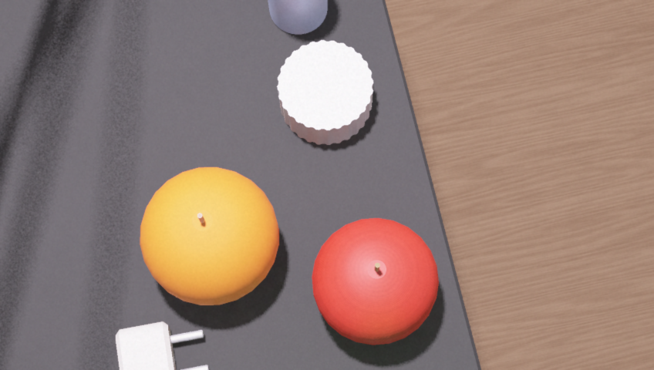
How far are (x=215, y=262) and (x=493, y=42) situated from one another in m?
0.928

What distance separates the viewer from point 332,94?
24.30 inches

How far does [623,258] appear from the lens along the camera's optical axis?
134.0 cm

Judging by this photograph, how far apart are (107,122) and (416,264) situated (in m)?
0.203

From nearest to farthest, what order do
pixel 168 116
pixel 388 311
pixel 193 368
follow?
pixel 388 311 → pixel 193 368 → pixel 168 116

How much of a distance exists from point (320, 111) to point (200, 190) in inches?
3.51

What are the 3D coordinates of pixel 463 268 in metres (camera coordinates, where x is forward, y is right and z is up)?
(1.340, 0.163, -0.100)

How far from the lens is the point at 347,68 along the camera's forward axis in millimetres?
621

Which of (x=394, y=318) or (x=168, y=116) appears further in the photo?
(x=168, y=116)

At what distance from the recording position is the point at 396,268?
557 mm

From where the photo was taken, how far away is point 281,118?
64.2cm

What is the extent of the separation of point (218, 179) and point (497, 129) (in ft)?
2.825

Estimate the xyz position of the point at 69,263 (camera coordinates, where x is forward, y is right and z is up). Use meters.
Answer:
(0.620, -0.142, -0.043)

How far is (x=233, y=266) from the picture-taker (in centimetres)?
56.0

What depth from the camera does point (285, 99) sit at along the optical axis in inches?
24.28

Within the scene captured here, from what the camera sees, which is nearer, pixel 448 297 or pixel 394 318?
pixel 394 318

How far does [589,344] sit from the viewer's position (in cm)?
131.3
